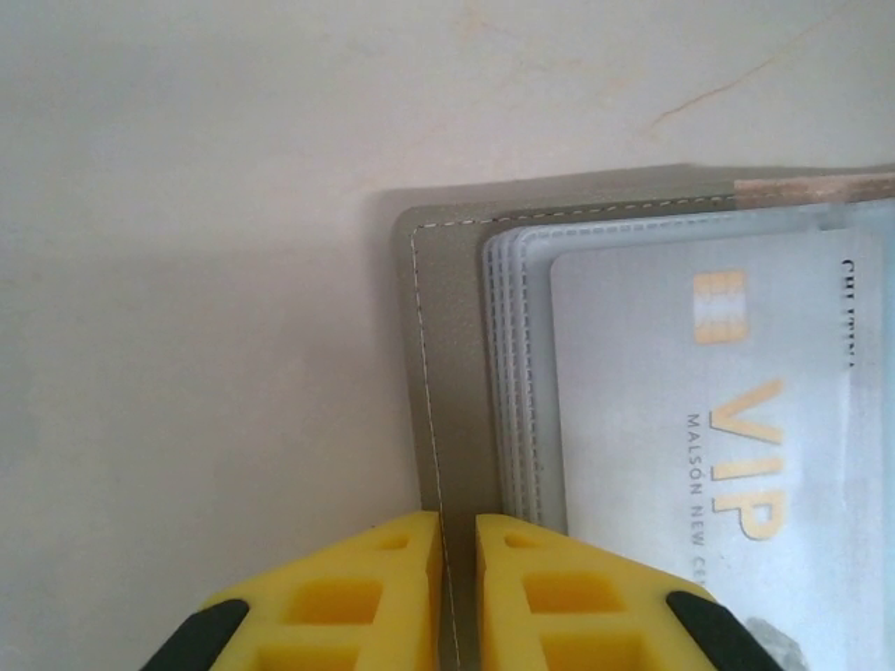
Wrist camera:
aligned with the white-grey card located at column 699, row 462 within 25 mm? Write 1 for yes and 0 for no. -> 0
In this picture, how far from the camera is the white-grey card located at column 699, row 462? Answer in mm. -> 88
